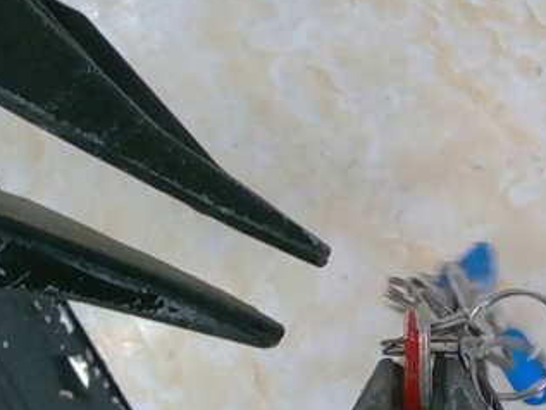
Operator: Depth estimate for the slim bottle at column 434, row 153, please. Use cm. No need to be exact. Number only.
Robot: Not visible.
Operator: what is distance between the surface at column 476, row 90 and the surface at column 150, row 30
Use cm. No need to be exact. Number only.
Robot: 18
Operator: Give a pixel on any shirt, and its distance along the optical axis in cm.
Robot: Not in the image.
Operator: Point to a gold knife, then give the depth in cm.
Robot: Not visible.
